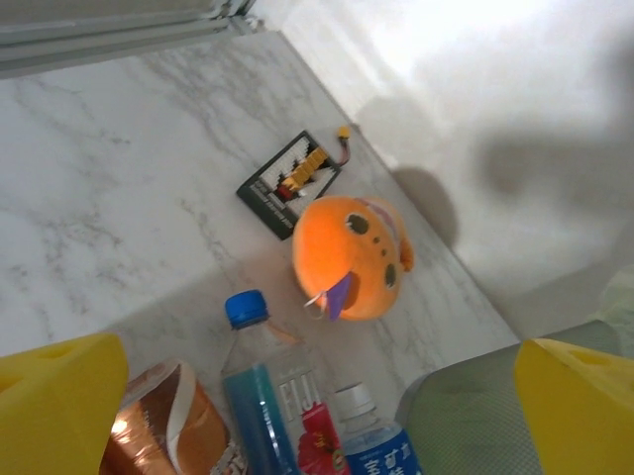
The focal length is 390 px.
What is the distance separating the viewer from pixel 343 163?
0.504m

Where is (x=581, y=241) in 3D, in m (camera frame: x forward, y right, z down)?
(0.524, 0.362, 0.008)

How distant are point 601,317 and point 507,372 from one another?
0.084m

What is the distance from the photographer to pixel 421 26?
1.579ft

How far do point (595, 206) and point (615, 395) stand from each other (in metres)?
0.532

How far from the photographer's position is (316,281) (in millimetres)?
322

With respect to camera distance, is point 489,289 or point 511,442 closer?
point 511,442

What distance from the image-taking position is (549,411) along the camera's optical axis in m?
0.082

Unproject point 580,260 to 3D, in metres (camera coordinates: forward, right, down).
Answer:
(0.537, 0.370, 0.035)

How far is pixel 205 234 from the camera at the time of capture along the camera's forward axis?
334 millimetres

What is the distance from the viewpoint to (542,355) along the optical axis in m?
0.084

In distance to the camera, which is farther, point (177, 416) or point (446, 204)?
point (446, 204)

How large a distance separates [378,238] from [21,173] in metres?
0.270

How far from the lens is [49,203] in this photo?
0.263m

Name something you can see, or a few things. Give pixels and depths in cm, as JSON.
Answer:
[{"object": "blue-capped bottle", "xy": [260, 386], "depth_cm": 25.6}]

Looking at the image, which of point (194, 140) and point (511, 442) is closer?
point (511, 442)

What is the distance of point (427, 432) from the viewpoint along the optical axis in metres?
0.337

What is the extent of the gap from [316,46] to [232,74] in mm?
166
